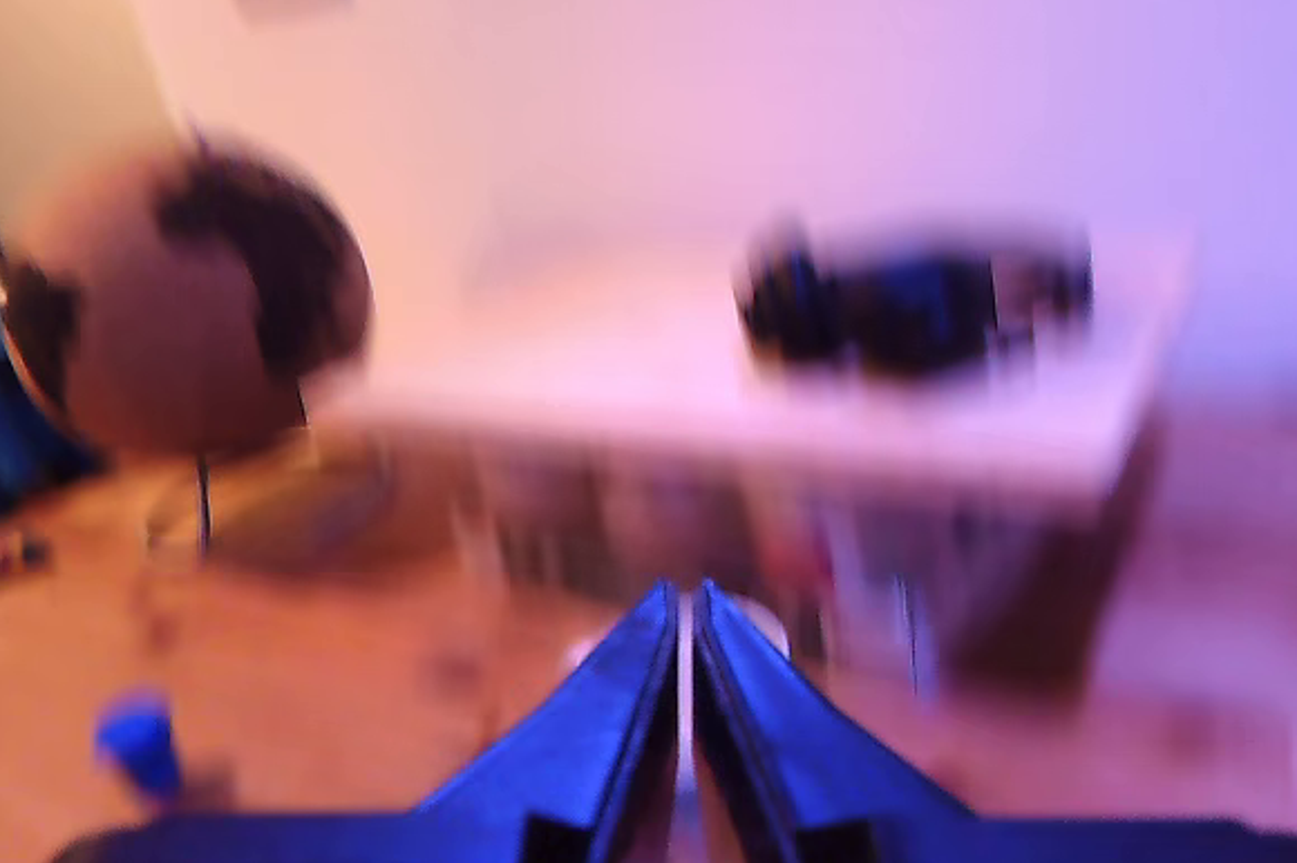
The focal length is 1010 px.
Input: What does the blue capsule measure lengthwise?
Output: 4.9 centimetres
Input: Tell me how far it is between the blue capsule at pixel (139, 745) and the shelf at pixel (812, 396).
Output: 36.7 centimetres
